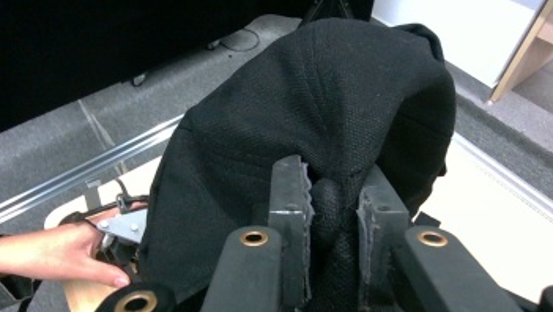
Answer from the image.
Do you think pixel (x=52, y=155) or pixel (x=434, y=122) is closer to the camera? pixel (x=434, y=122)
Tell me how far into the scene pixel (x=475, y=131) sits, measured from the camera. About 1.38 m from the camera.
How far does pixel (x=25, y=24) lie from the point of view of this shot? Roughly 1.19 m.
